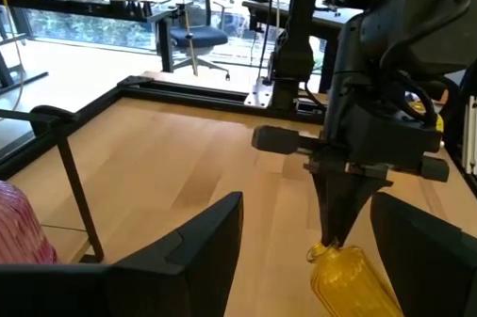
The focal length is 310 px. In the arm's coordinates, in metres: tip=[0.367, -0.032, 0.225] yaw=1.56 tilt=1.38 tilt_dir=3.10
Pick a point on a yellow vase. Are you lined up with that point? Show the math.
Yellow vase: pixel (353, 293)
Spot straight below the gripper: below the image
Offset right in the image: about 0.075 m
Offset up in the image: about 0.078 m
Image right, in the arm's axes = (cos(yaw), sin(yaw)) = (cos(1.56), sin(1.56)) = (0.011, 1.000)
Image up, in the arm's axes = (-sin(yaw), cos(yaw)) = (-1.000, 0.011)
Move = offset right * image right + offset up * image up = 0.075 * (0.011, 1.000) + 0.078 * (-1.000, 0.011) = (-0.077, 0.076) m
Goal = tip + move = (0.367, -0.032) + (-0.077, 0.076) = (0.290, 0.044) m
Distance to move = sqrt((-0.077)^2 + 0.076^2) = 0.108 m
Lined up (within 0.02 m)? 0.108 >= 0.02, so no
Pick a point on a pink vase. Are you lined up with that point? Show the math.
Pink vase: pixel (9, 240)
Spot straight below the gripper: below the image
Offset right in the image: about -0.198 m
Offset up in the image: about 0.076 m
Image right, in the arm's axes = (cos(yaw), sin(yaw)) = (cos(1.56), sin(1.56)) = (0.011, 1.000)
Image up, in the arm's axes = (-sin(yaw), cos(yaw)) = (-1.000, 0.011)
Move = offset right * image right + offset up * image up = -0.198 * (0.011, 1.000) + 0.076 * (-1.000, 0.011) = (-0.078, -0.197) m
Goal = tip + move = (0.367, -0.032) + (-0.078, -0.197) = (0.289, -0.229) m
Distance to move = sqrt((-0.078)^2 + (-0.197)^2) = 0.212 m
Lined up (within 0.02 m)? 0.212 >= 0.02, so no
